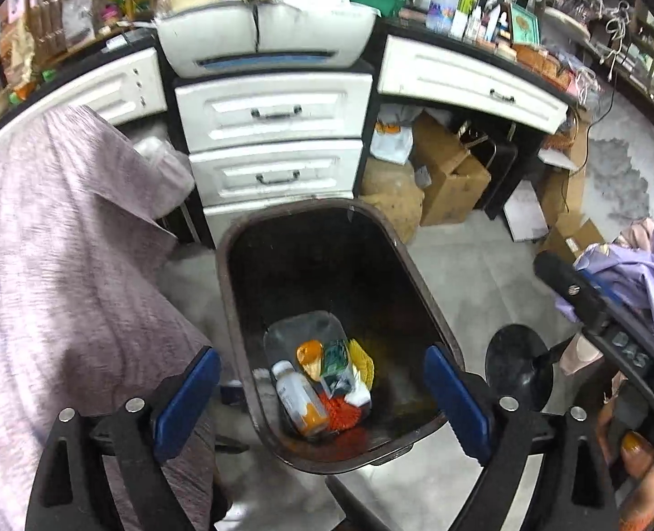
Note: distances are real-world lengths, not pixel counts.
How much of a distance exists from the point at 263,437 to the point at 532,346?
1.041m

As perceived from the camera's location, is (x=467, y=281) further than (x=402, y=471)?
Yes

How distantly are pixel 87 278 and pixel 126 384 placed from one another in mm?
62

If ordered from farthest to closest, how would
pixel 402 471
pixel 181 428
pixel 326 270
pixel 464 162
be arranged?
1. pixel 464 162
2. pixel 402 471
3. pixel 326 270
4. pixel 181 428

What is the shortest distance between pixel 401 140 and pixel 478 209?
2.063ft

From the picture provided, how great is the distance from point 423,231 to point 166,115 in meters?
0.972

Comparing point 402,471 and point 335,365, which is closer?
point 335,365

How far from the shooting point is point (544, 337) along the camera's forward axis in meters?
0.853

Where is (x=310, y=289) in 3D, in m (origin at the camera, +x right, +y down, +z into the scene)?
(-0.029, 0.043, 0.502)

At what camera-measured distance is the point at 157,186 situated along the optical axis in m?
0.272

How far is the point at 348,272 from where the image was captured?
1.480 ft

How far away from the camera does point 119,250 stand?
0.505ft

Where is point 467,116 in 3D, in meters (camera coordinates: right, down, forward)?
(0.602, -0.643, 0.963)

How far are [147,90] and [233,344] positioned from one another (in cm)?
53.6

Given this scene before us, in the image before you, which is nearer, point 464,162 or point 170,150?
point 170,150

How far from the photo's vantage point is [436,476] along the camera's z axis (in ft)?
1.900

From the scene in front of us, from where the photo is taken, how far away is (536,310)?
3.034ft

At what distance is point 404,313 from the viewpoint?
330 millimetres

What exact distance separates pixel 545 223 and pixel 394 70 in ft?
4.148

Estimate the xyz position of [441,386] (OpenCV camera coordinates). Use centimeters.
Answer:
(4.2, 4.4, 8.8)

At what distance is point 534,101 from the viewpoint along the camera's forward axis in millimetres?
586

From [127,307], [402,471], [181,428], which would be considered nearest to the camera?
[181,428]

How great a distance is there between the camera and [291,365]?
20.31 inches
